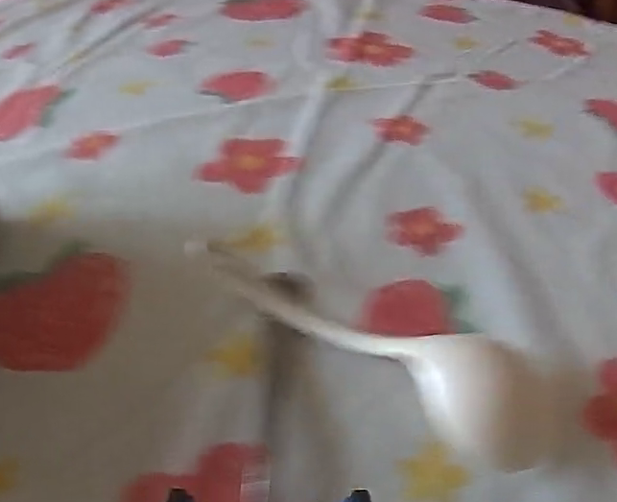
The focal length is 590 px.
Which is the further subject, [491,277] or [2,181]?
[2,181]

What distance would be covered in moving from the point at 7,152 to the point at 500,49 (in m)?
0.393

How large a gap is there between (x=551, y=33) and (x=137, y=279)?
17.69 inches

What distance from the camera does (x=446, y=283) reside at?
0.889ft

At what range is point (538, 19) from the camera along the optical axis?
0.530 m

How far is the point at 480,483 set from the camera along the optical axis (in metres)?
0.198

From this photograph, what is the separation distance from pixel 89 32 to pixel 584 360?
1.664 feet

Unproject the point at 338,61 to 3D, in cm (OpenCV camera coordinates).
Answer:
(2.4, -14.6, 43.9)

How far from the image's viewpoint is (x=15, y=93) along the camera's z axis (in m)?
0.441

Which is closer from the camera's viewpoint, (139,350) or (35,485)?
(35,485)

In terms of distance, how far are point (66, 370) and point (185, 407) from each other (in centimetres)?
5.9

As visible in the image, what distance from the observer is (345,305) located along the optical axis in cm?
26.1

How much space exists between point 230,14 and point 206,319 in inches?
14.40

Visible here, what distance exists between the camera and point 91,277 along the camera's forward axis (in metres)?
0.278

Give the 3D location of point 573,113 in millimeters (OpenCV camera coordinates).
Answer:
(190, -106, 392)

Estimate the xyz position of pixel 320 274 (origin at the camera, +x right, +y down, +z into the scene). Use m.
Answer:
(0.005, 0.011, 0.275)

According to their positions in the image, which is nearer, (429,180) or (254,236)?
(254,236)

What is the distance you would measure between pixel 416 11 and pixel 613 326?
1.232 feet

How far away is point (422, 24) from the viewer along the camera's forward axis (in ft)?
1.636

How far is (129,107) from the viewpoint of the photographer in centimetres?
40.0

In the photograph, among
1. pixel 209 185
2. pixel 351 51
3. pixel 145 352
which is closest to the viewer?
pixel 145 352

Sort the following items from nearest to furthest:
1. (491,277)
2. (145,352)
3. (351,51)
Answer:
1. (145,352)
2. (491,277)
3. (351,51)

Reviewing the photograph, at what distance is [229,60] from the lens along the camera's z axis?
44.6 cm
